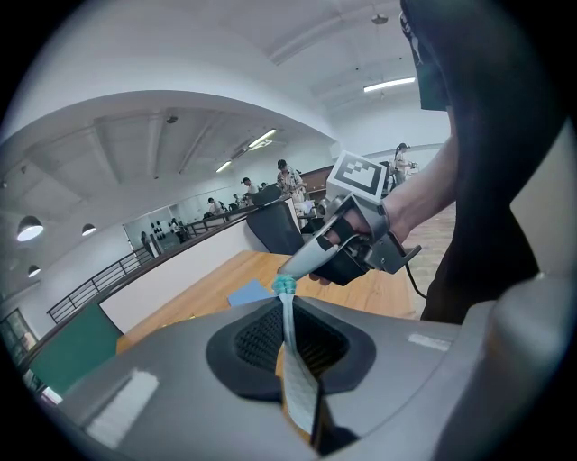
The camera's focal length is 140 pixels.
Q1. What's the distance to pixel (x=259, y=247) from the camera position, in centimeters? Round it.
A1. Maybe 112 centimeters.

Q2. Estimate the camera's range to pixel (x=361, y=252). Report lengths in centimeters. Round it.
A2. It's about 17 centimeters away.

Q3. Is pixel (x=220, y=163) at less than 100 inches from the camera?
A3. No

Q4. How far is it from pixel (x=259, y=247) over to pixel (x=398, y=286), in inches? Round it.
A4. That's roughly 39 inches.

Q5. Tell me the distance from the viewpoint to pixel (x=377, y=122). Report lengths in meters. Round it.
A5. It's 2.78 meters away.

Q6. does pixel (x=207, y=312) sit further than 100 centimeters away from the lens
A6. No

